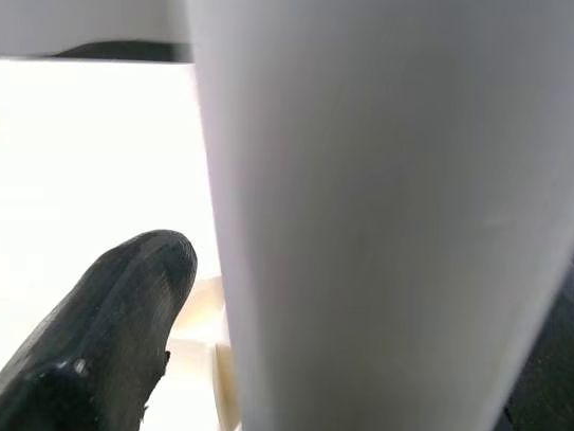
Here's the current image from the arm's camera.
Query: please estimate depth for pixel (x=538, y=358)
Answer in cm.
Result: Approx. 7.3 cm
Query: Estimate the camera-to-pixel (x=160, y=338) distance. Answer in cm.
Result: Approx. 8.5 cm
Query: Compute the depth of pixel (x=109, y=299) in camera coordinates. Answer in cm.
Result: Approx. 6.4 cm
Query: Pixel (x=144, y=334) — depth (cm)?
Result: Approx. 7.4 cm
